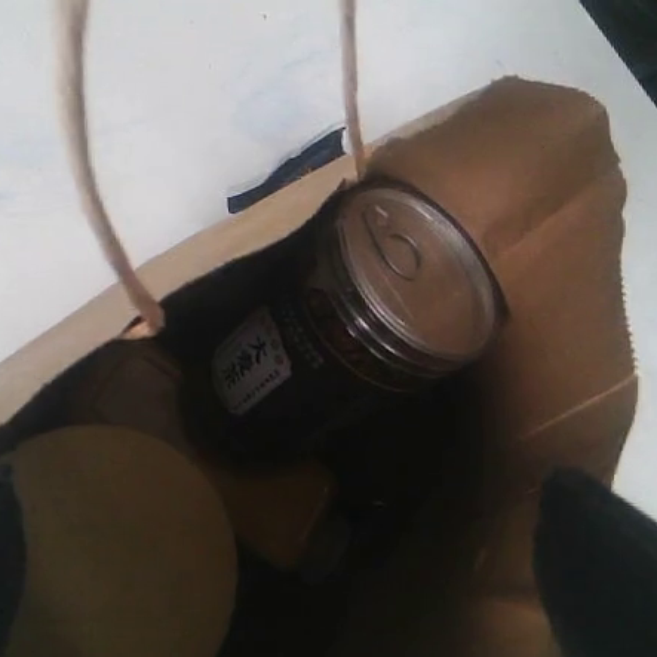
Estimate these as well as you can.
**The tin can: left or right of the hand?**
right

**how far do I still have to push forward to be even with the tin can
Report lengths in millimetres.**
approximately 120 mm

